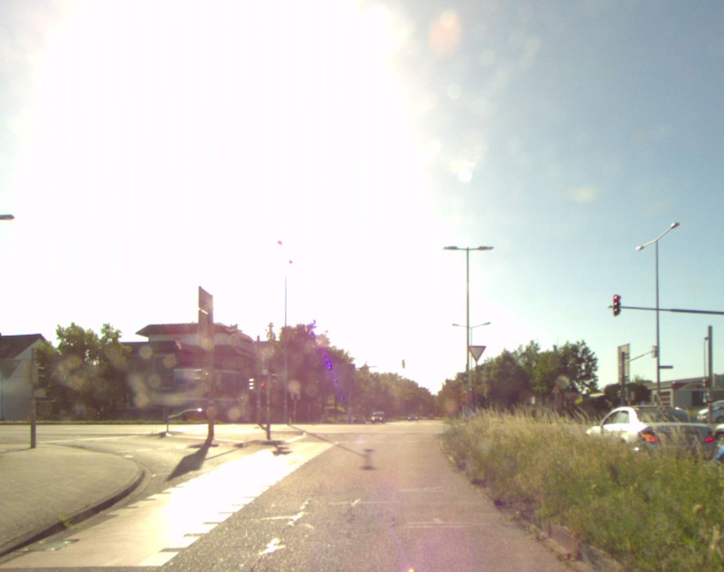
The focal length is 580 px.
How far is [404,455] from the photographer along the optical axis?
57.3 feet

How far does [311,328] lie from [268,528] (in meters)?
65.9

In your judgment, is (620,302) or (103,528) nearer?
(103,528)

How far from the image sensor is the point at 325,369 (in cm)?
6864

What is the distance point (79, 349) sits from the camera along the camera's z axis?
57.4 meters

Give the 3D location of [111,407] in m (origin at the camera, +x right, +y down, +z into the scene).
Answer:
(-27.21, 13.11, 60.60)

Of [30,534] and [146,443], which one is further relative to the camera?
[146,443]

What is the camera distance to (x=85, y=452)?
1925 centimetres

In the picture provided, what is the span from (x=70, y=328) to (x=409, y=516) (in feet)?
193

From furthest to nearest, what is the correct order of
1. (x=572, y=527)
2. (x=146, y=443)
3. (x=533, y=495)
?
(x=146, y=443), (x=533, y=495), (x=572, y=527)

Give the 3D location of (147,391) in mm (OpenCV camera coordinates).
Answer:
(-24411, 12004, 64127)

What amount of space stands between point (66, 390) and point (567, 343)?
6183 cm

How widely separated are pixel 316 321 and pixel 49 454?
55895 millimetres

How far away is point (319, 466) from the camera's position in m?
14.5

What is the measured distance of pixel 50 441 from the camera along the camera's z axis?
928 inches

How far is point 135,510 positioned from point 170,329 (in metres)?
66.6

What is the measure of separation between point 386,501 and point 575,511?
3787mm

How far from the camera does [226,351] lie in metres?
68.8

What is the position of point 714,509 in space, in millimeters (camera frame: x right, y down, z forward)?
(3909, 2452, 6071)

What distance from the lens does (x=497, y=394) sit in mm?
73918

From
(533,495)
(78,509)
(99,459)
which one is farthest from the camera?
(99,459)

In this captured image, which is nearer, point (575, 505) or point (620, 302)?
point (575, 505)

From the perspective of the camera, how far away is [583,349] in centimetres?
7638
